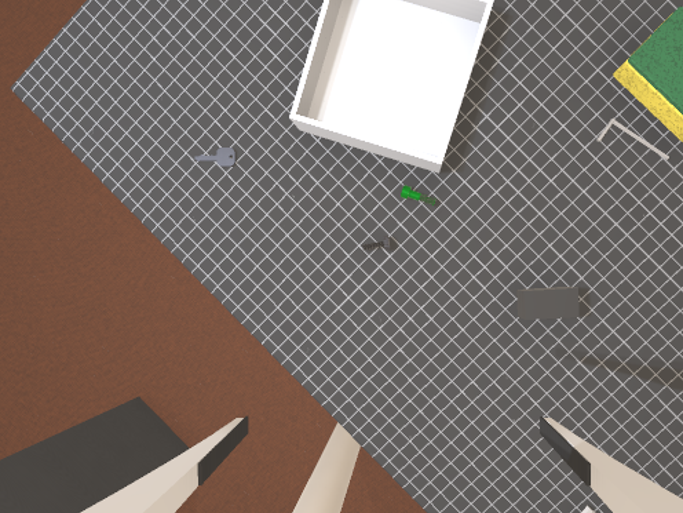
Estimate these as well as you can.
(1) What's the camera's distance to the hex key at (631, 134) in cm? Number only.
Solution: 35.6
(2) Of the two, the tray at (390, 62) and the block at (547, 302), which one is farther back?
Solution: tray
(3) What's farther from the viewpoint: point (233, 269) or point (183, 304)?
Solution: point (183, 304)
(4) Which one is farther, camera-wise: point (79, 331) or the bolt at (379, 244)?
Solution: point (79, 331)
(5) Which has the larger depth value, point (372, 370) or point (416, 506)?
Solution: point (416, 506)
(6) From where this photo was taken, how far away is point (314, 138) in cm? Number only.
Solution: 41.7
